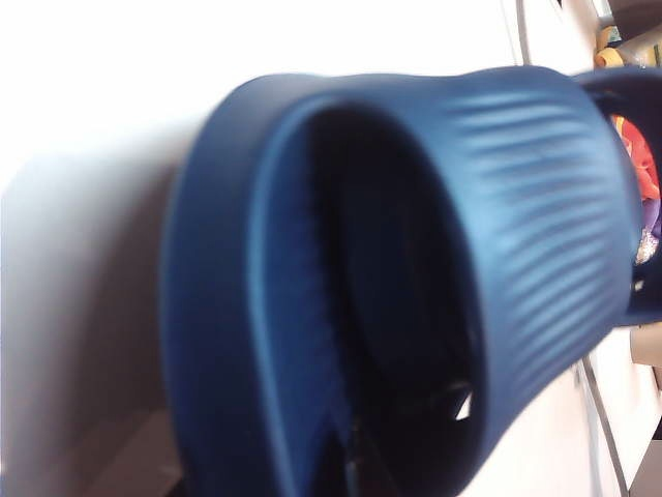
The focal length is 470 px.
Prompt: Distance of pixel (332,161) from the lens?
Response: 10 centimetres.

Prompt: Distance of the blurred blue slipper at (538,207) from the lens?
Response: 10 centimetres.

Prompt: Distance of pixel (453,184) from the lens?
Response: 9 centimetres.

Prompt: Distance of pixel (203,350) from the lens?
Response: 8 centimetres.

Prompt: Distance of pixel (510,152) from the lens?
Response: 10 centimetres.

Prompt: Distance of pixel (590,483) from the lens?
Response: 43 centimetres.

